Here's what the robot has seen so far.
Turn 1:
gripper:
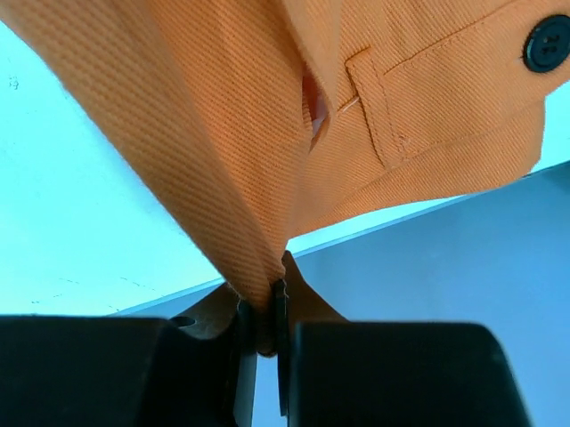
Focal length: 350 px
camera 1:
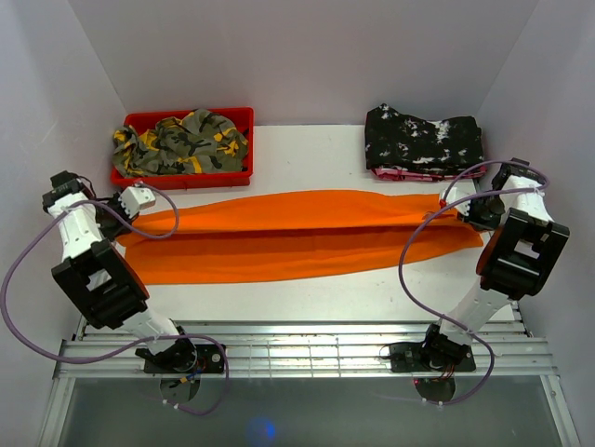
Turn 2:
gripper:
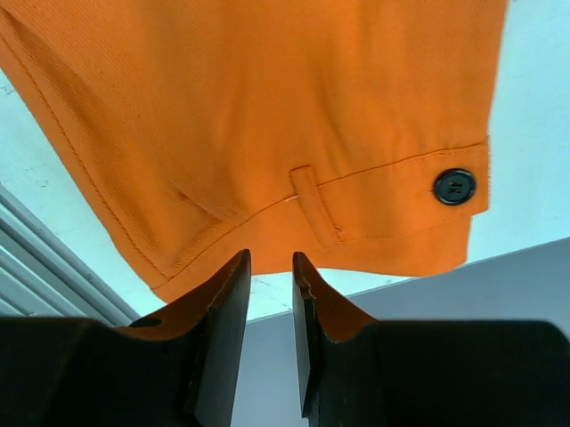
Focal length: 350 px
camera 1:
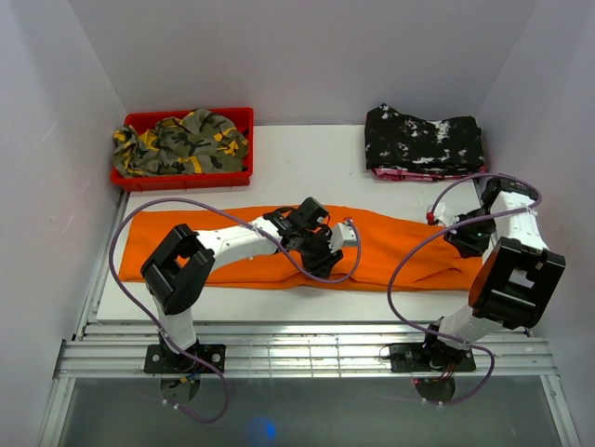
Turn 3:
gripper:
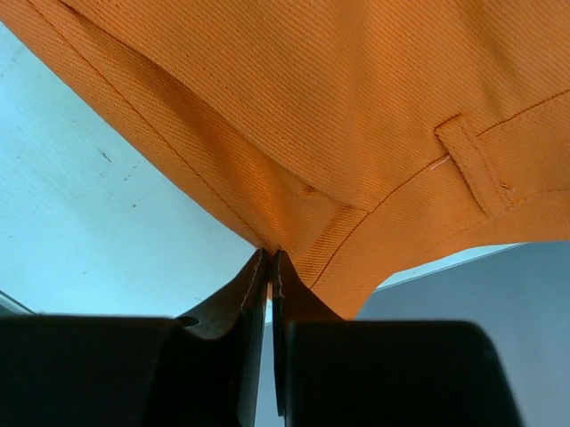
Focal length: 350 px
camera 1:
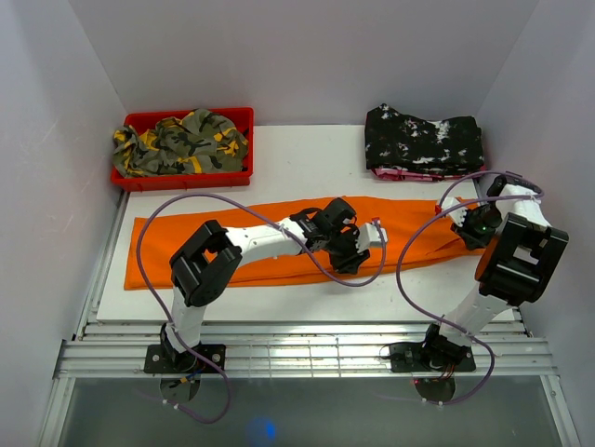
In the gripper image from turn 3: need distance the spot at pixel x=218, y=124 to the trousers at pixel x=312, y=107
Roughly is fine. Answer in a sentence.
My estimate is 0.04 metres.
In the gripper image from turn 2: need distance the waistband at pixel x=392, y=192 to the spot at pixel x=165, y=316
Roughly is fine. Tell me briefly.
0.14 metres
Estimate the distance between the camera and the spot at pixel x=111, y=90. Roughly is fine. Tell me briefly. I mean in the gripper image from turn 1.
Around 0.07 metres.
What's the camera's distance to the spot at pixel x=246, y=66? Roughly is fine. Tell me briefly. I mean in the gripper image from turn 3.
Somewhere near 0.11 metres.
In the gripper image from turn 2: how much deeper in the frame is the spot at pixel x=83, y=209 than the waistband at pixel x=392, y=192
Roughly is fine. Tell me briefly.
Around 0.03 metres deeper.
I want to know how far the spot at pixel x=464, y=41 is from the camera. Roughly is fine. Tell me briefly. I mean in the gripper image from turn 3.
Looks like 0.13 metres.
